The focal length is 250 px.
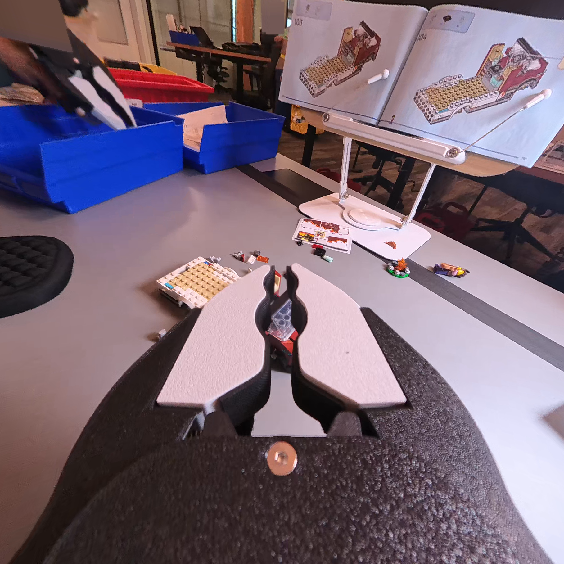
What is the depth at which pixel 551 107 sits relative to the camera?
0.27m

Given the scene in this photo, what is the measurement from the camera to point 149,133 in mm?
449

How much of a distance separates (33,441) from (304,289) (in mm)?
223

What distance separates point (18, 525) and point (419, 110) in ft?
1.70

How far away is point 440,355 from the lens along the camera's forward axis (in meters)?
0.27

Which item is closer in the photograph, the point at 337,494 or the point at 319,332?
the point at 337,494

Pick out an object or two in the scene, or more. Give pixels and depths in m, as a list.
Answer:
- blue bin (81, 166): 0.370 m
- bench (184, 211): 0.439 m
- vehicle build (197, 283): 0.281 m
- open instruction booklet (435, 66): 0.306 m

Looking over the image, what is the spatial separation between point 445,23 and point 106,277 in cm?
49.6

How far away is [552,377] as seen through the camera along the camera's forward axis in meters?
0.27

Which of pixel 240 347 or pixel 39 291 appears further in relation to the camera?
pixel 39 291

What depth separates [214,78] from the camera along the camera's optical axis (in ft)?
14.66

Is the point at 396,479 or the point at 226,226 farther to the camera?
the point at 226,226

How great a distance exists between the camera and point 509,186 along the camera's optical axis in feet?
4.25

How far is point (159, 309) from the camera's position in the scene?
0.27m

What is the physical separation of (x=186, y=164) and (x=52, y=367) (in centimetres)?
52.2

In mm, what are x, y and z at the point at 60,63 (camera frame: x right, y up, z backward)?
(-318, 312, -361)

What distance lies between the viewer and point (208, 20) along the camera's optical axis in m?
5.04

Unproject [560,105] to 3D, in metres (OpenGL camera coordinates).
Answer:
(0.292, 0.185, -0.265)
